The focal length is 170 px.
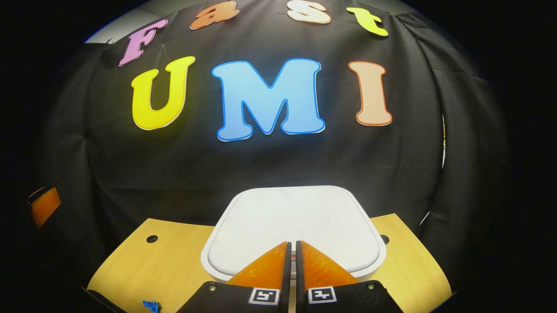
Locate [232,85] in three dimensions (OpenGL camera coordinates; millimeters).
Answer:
(-154, 265, -478)

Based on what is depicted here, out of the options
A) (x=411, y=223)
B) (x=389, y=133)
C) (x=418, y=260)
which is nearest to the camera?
(x=418, y=260)

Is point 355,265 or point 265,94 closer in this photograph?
point 355,265

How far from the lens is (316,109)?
51.1cm

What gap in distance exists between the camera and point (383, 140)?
21.20 inches

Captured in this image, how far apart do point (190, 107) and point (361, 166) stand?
2.147 feet

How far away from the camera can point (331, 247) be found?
0.479 feet

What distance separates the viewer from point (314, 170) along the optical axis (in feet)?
1.82

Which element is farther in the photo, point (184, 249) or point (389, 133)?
point (389, 133)

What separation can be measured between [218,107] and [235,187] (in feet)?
1.03

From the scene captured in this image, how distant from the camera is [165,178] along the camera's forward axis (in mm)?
528

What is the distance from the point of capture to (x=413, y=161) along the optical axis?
1.800 ft

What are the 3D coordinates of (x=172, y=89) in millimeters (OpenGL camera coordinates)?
(-378, 278, -447)

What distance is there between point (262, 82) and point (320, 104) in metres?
0.21

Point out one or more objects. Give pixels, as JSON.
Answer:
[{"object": "bin", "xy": [296, 226]}, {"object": "tabletop", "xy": [162, 261]}]

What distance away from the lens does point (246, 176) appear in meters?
0.55

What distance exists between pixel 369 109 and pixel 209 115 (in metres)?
0.55

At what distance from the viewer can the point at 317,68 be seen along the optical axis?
1.577 ft
